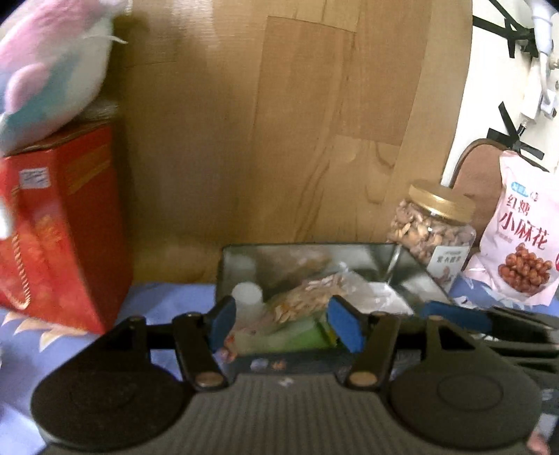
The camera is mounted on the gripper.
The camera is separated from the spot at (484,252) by 34.5 centimetres.
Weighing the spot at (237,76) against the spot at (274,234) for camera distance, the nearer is the spot at (237,76).
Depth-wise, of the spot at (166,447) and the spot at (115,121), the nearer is the spot at (166,447).
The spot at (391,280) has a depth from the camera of 29.1 centimetres.
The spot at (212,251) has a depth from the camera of 31.7 centimetres.
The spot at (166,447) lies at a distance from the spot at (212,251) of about 29.2 centimetres.
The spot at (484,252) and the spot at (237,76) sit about 44.0 centimetres from each other.
